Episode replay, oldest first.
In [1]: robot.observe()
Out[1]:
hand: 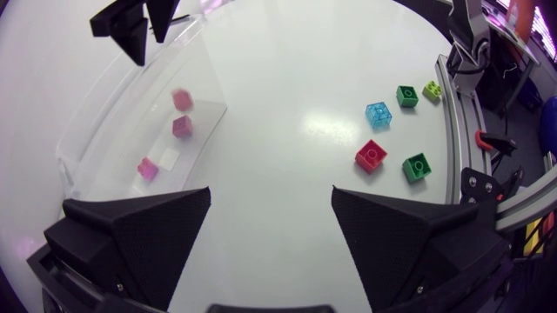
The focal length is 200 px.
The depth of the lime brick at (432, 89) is twenty-six centimetres.
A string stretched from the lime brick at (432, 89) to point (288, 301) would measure forty-one centimetres.
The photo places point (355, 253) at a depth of eight centimetres.
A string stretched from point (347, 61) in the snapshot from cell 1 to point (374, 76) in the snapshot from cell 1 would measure seven centimetres.
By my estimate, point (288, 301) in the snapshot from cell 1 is eighteen centimetres from the camera.
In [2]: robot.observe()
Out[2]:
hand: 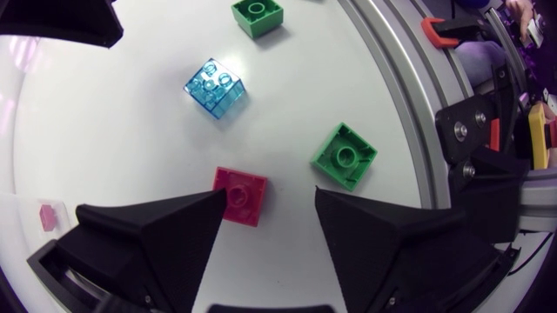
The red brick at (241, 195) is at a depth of twelve centimetres.
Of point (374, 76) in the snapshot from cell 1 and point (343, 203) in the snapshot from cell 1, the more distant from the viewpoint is point (374, 76) in the snapshot from cell 1.
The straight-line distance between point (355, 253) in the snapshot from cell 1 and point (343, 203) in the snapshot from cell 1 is three centimetres.
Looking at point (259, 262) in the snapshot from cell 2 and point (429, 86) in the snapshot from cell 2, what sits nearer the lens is point (429, 86) in the snapshot from cell 2.
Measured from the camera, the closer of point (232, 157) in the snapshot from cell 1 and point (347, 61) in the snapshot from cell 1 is point (232, 157) in the snapshot from cell 1.
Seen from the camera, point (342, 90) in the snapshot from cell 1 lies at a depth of thirty-two centimetres.
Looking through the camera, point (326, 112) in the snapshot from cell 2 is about fourteen centimetres away.
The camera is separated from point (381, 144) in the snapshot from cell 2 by fourteen centimetres.
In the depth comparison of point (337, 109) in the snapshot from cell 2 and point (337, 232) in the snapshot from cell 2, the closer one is point (337, 232) in the snapshot from cell 2.
